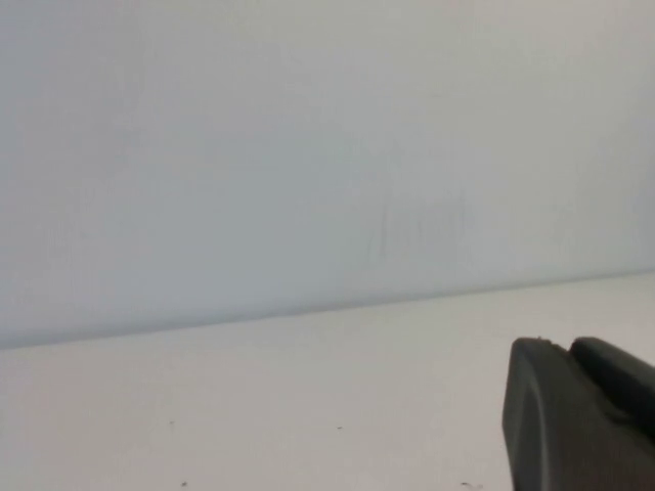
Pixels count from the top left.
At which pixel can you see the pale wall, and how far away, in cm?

308,153, 73 centimeters

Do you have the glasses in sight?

No

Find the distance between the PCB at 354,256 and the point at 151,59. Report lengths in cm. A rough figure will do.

I can't spot any PCB.

